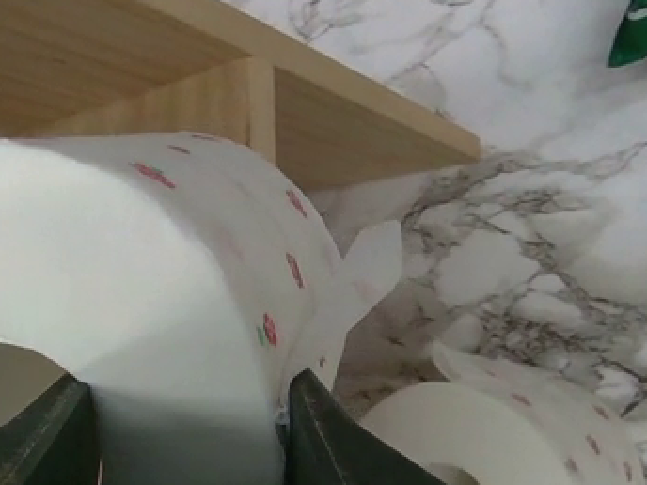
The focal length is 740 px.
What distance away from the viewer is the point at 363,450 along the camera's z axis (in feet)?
0.32

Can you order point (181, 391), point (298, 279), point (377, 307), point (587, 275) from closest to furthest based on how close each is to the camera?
point (181, 391) → point (298, 279) → point (587, 275) → point (377, 307)

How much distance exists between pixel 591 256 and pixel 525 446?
142mm

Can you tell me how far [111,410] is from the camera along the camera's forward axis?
124 millimetres

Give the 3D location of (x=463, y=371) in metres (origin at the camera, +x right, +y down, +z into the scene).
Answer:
(0.060, 0.056, 0.326)

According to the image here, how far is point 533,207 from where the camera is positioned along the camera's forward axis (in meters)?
0.43

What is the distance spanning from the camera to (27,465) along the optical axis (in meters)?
0.09

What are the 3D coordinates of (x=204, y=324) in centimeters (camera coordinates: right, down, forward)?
(-2.0, 1.4, 12.0)

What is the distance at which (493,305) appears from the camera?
1.421 ft

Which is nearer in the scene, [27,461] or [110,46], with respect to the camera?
[27,461]

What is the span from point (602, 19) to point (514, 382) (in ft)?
0.67

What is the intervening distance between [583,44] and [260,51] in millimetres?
224

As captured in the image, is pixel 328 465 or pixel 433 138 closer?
pixel 328 465

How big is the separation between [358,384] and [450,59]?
8.20 inches

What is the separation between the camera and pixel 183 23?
239mm

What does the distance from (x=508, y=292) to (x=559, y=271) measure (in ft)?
0.10

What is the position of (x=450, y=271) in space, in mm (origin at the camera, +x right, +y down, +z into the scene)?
(74, 18, 450)

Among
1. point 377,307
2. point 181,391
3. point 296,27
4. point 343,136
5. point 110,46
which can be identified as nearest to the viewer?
point 181,391

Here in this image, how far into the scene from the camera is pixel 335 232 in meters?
0.49

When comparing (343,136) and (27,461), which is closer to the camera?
(27,461)

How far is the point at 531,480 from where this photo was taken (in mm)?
298

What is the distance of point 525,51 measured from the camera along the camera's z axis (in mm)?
439

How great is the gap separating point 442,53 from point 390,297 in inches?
6.00
